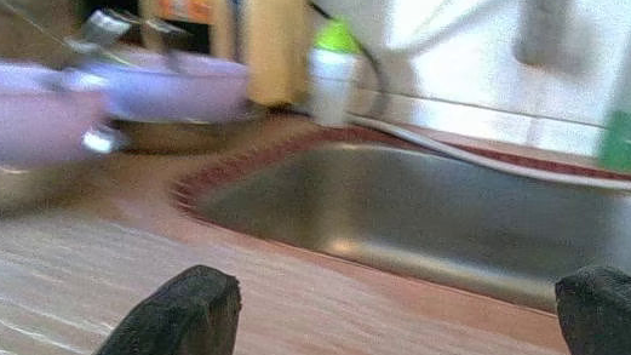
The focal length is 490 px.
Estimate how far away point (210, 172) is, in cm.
38.4
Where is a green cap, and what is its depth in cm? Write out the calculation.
Location: (336, 38)
Opposite edges: (318, 32), (354, 38)
Size in pixels = √((354 − 318)² + (38 − 32)²) = 36 px
Real size ≈ 4.0 cm
Distance = focal length × real size / size in pixels = 490 × 4.0 / 36 = 54.4 cm
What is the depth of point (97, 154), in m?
0.292
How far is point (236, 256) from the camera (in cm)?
24.3
